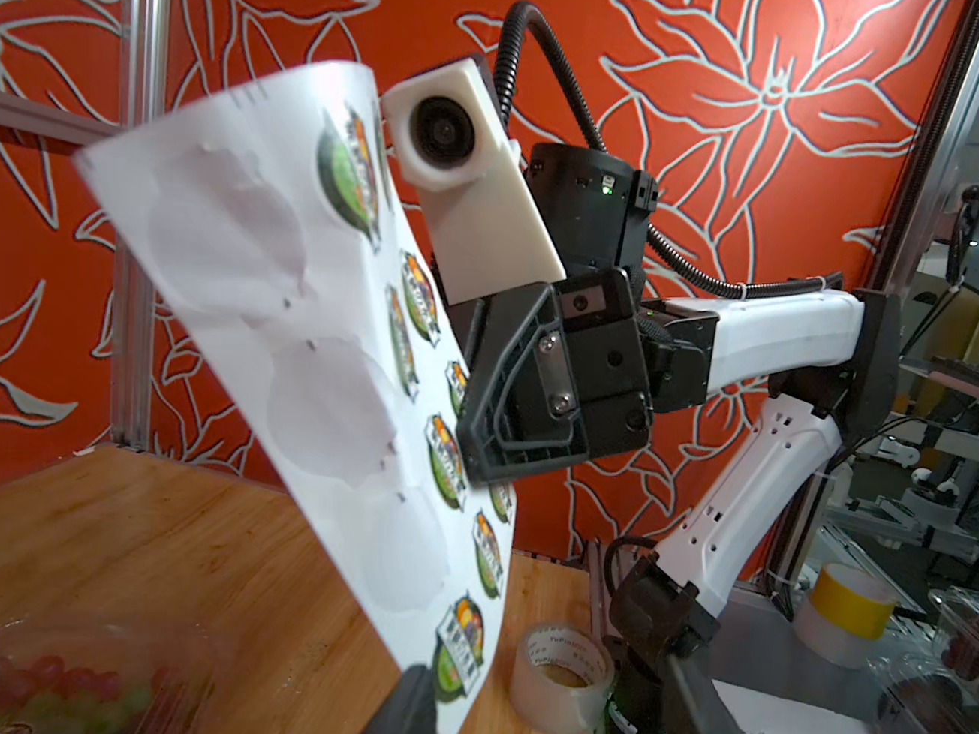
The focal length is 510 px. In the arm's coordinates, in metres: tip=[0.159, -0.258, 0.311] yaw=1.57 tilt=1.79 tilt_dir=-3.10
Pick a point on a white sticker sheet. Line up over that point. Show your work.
White sticker sheet: pixel (311, 371)
Going straight down, the gripper lands: below the picture
Error right in the picture: about -0.051 m
Error up in the picture: about 0.005 m
Picture right, in the arm's axes = (cos(yaw), sin(yaw)) = (cos(1.57), sin(1.57)) = (0.001, 1.000)
Picture up, in the arm's axes = (-sin(yaw), cos(yaw)) = (-1.000, 0.001)
Move = error right * picture right + error up * picture up = -0.051 * (0.001, 1.000) + 0.005 * (-1.000, 0.001) = (-0.005, -0.051) m
New position = tip + move = (0.159, -0.258) + (-0.005, -0.051) = (0.154, -0.309) m
Length of the move = sqrt((-0.005)^2 + (-0.051)^2) = 0.051 m
Lined up to begin with (within 0.02 m)? 0.051 >= 0.02, so no
